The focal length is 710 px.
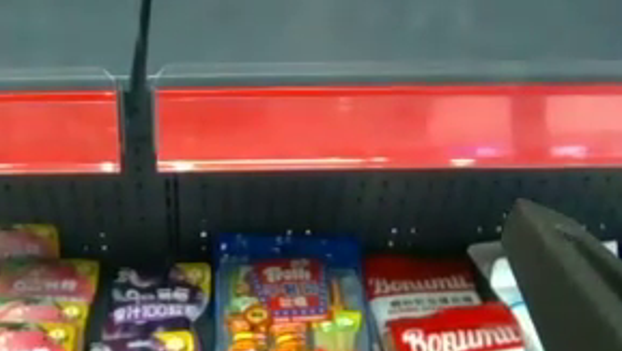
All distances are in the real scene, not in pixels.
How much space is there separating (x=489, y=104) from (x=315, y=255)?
0.422 metres

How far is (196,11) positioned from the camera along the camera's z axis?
0.393 m

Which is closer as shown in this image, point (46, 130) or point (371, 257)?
point (46, 130)

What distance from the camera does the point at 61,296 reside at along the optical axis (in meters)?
0.678

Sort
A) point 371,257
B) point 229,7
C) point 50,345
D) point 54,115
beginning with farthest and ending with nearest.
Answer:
point 371,257 → point 50,345 → point 229,7 → point 54,115

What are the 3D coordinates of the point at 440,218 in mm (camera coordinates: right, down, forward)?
(135, 50, 801)

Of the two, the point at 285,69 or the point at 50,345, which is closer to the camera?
the point at 285,69

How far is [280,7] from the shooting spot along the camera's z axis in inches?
15.91

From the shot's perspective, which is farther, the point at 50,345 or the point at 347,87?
the point at 50,345

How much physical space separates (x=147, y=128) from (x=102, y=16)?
8.1 cm

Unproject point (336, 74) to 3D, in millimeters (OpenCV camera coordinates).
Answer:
(10, -46, 343)

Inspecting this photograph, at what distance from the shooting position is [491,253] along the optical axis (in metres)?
0.772

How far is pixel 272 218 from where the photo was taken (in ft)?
2.530

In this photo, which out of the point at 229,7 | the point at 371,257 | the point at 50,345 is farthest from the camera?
the point at 371,257

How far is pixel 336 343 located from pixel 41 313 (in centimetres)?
28.8

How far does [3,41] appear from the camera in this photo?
0.354m

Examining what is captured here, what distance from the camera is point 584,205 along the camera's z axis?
820 mm

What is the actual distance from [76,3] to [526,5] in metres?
0.249

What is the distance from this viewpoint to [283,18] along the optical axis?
39.4cm

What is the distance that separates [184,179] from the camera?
73.7 centimetres

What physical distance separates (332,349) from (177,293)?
0.551ft

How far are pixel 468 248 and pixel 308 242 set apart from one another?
0.174 m

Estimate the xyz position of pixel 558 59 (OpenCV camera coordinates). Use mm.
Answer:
(115, -54, 373)
